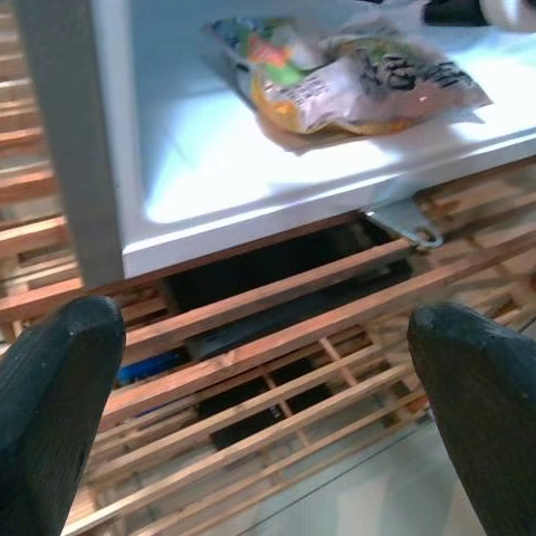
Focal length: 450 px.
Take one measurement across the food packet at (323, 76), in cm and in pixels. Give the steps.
Actual span ≈ 15.9 cm
Opposite edges: (233, 76), (470, 76)
Span in the image = 470 - 233 = 237 px
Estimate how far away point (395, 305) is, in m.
0.264
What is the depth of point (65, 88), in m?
0.142
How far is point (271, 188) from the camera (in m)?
0.245
